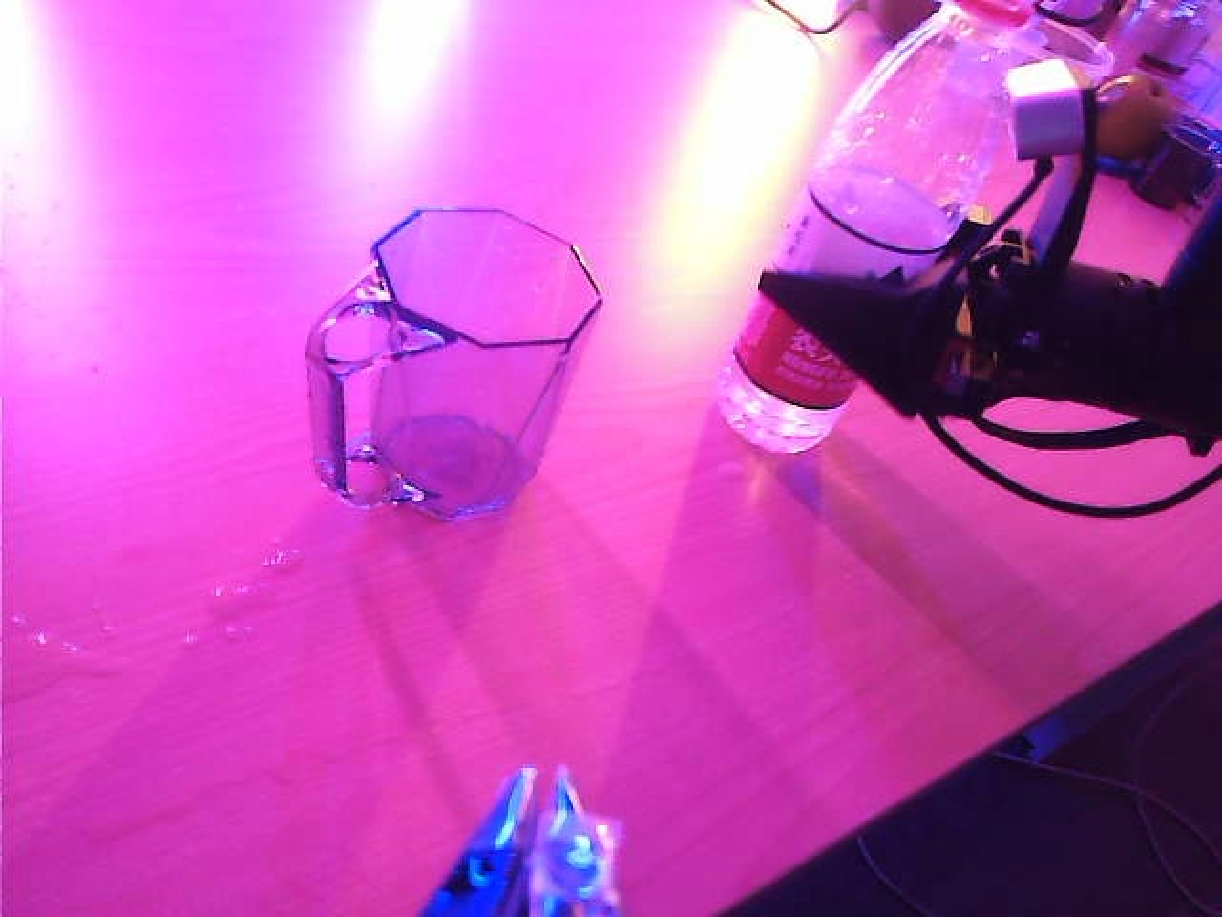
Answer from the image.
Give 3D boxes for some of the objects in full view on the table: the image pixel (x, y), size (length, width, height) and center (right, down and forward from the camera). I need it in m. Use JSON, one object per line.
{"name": "clear glass mug", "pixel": [440, 377], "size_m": [0.104, 0.074, 0.102], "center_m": [-0.065, -0.030, 0.338]}

